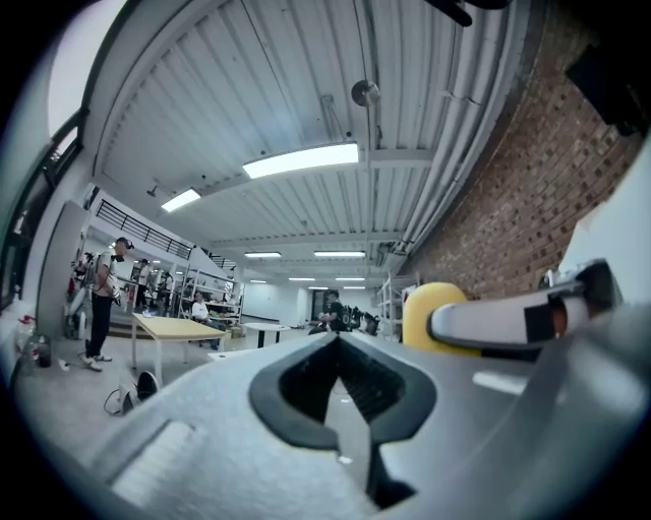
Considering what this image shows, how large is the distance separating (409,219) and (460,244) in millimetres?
1222

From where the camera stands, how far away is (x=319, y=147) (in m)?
1.065

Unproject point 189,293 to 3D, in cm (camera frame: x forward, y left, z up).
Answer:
(308.5, 363.2, -90.3)

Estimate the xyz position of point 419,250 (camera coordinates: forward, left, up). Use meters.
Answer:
(2.732, -1.734, 0.153)

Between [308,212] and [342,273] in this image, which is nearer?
[308,212]

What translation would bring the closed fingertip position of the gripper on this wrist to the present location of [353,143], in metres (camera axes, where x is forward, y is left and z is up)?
(0.906, -0.170, 0.943)

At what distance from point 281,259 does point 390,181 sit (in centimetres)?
382.1

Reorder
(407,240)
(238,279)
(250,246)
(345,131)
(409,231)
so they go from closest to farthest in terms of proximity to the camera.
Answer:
(345,131) < (409,231) < (407,240) < (250,246) < (238,279)

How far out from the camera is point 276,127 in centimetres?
114.8

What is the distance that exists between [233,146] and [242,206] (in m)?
1.228

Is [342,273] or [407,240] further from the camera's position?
[342,273]

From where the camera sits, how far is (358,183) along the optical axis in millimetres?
1846

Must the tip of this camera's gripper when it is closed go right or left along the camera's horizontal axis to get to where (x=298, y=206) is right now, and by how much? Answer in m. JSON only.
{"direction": "left", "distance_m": 0.524}

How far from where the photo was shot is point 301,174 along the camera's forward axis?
1.527 metres

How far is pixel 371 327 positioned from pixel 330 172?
125.89 inches

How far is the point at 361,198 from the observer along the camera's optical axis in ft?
6.961

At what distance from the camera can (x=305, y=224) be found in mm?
2919

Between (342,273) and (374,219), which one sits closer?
(374,219)

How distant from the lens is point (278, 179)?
1.594 meters

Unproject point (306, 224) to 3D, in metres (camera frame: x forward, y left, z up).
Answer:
(2.917, 0.460, 0.650)

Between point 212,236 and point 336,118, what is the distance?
416.0 centimetres

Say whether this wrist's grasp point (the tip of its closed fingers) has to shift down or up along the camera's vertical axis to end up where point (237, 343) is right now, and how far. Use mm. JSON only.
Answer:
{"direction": "down", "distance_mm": 2104}

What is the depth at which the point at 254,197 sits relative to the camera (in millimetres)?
2163

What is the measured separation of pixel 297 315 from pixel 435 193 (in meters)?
5.061

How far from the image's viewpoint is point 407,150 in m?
1.269

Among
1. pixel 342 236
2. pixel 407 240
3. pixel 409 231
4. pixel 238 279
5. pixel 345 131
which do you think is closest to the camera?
pixel 345 131

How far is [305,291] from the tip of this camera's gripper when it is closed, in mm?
5566
